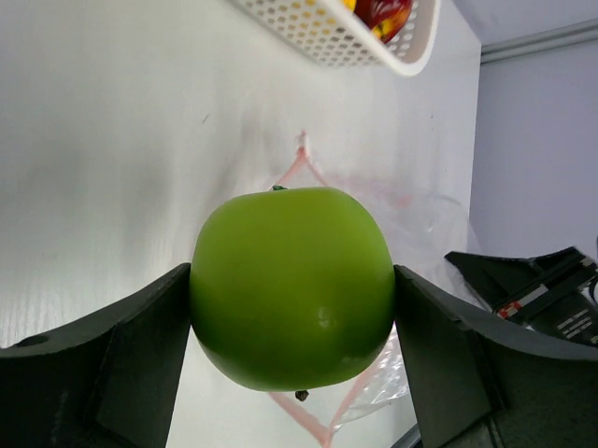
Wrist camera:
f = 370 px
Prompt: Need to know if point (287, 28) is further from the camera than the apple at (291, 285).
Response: Yes.

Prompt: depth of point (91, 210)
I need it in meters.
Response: 0.206

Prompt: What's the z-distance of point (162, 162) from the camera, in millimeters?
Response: 236

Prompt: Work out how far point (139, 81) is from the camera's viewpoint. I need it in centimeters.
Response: 22.2

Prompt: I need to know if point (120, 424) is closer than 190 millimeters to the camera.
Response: Yes.

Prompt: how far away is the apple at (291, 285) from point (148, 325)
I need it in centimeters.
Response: 4.1

